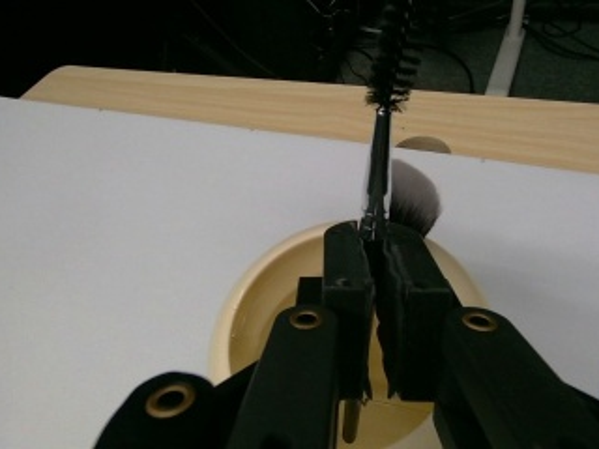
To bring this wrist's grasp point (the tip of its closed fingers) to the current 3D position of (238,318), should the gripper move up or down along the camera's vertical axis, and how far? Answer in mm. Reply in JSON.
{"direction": "down", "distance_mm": 28}

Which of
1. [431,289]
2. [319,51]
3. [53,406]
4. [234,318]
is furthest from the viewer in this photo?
[319,51]

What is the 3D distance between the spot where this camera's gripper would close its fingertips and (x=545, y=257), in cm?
17.3

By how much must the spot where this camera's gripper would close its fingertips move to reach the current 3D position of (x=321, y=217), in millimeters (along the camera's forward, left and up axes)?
(176, 1, 11)

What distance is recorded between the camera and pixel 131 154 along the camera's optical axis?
39.0 centimetres

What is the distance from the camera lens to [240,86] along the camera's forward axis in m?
0.450

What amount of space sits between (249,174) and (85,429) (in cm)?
20.1

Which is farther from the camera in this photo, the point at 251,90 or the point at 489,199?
the point at 251,90

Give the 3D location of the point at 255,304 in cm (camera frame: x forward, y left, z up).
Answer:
(16.0, 1.7, -3.1)

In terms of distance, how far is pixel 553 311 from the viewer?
21.0 centimetres

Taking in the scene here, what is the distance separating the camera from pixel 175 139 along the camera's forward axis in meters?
0.385

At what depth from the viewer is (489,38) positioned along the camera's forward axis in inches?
54.65

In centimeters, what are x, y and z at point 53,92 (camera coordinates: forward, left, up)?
(55.1, 32.0, 17.3)

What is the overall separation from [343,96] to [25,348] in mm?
330

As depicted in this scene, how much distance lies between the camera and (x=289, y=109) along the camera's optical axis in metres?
0.405

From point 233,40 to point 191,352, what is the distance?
1.281 meters

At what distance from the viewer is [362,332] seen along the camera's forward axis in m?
0.076

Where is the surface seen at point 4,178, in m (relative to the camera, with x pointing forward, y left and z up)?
(0.424, 0.293, 0.046)

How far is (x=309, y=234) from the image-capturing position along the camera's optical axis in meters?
0.162

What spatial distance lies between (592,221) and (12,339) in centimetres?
39.4

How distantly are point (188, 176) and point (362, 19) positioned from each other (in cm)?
142.9

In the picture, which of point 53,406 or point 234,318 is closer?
point 234,318

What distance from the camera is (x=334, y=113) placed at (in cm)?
38.4

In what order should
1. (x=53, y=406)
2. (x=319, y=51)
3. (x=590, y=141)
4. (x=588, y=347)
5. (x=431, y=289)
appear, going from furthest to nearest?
(x=319, y=51) → (x=590, y=141) → (x=53, y=406) → (x=588, y=347) → (x=431, y=289)

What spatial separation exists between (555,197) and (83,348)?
1.059ft

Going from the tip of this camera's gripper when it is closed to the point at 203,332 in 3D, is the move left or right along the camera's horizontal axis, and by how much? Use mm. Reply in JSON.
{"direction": "left", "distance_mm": 77}

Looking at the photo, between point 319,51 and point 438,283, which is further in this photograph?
point 319,51
